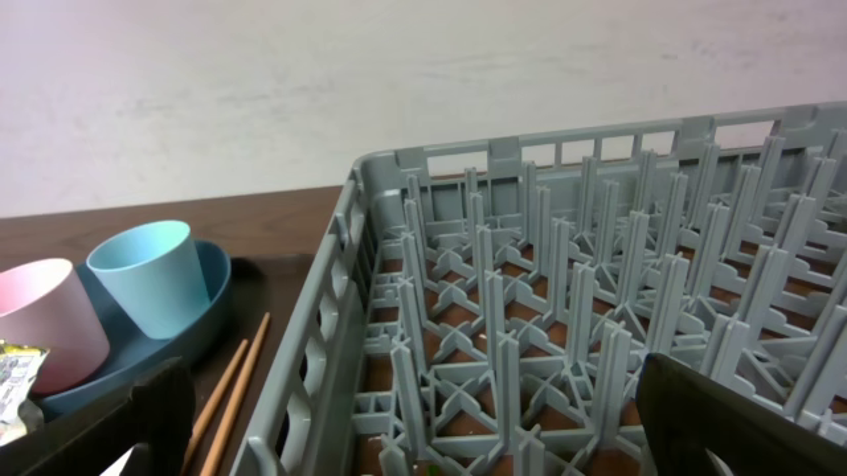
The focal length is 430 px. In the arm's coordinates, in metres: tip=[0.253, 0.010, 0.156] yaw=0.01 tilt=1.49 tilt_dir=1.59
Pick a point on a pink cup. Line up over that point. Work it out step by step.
Pink cup: pixel (48, 317)
Spot straight below the gripper: below the image
Gap right in the image ≈ -0.278 m
Gap up in the image ≈ 0.166 m
Image right, in the arm's axes = (cos(yaw), sin(yaw)) = (cos(0.01), sin(0.01)) = (1.000, 0.010)
Image up, in the arm's axes = (-sin(yaw), cos(yaw)) = (-0.010, 1.000)
Move = gap right × image right + gap up × image up = -0.278 × (1.000, 0.010) + 0.166 × (-0.010, 1.000) = (-0.280, 0.163) m
Target = tip + move = (0.253, 0.010) + (-0.280, 0.163) = (-0.027, 0.173) m
Length of the move = √((-0.280)² + 0.163²) = 0.324 m
Already lined up (within 0.02 m)? 0.324 ≥ 0.02, so no
